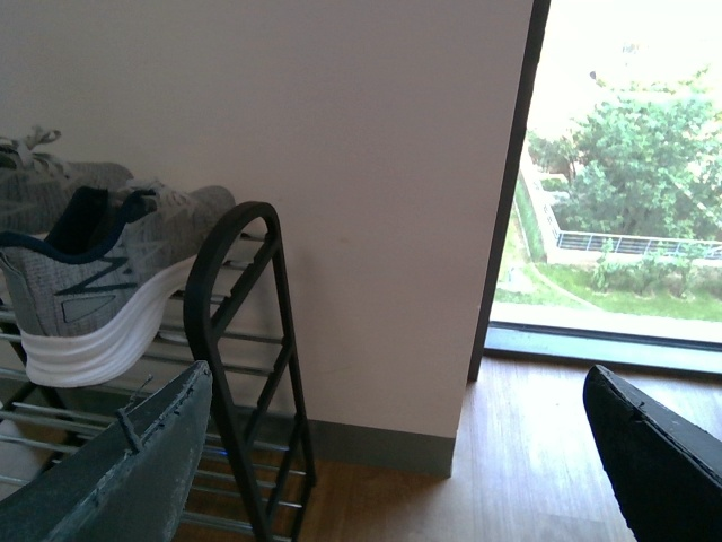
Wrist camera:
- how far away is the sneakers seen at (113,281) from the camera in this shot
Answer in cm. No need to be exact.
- ~32 centimeters
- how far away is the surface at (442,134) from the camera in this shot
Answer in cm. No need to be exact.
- ~47 centimeters
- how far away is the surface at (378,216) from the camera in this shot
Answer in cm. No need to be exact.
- ~53 centimeters
